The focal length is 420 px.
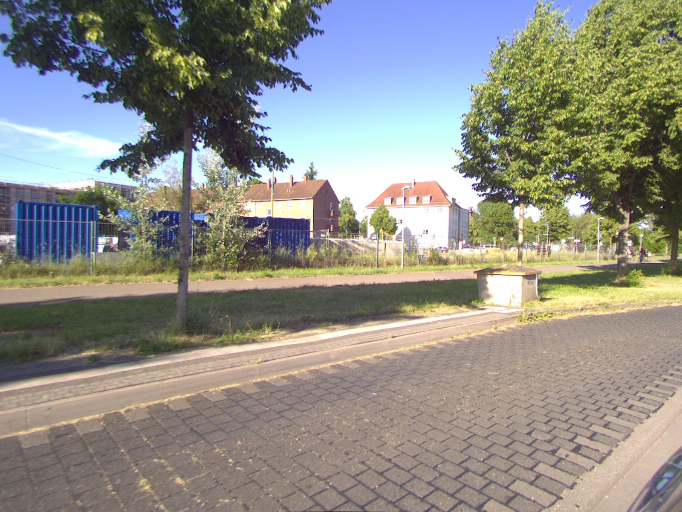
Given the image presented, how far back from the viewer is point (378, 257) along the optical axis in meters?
23.6

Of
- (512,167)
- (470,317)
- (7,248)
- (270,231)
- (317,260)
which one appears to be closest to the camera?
(470,317)

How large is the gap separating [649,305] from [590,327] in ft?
15.0

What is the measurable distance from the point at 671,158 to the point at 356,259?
45.8ft

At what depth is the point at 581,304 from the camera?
9.68m

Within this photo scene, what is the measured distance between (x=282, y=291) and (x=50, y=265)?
320 inches

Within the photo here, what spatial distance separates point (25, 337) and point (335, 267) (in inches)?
621

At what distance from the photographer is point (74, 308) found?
8054mm

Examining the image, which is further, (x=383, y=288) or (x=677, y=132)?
(x=677, y=132)

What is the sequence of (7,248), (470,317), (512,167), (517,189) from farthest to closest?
1. (7,248)
2. (512,167)
3. (517,189)
4. (470,317)

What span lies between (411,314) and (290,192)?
73.0 m

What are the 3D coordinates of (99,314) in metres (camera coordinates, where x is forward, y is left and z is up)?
(7.49, 4.29, -1.00)

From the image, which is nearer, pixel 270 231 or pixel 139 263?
pixel 139 263

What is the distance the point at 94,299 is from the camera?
9.31 m

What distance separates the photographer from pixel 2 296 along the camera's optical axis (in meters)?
10.2

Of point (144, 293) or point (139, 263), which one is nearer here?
point (144, 293)

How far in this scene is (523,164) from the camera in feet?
36.6

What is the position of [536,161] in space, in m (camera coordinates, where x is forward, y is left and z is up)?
(11.48, -5.32, 2.47)

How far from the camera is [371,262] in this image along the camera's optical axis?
23247 mm

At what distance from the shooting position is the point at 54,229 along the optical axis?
15.0m

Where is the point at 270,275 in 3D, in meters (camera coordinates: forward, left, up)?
(17.19, 2.87, -0.75)

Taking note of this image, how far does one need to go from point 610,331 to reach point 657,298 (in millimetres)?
5755

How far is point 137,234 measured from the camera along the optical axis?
16.4m
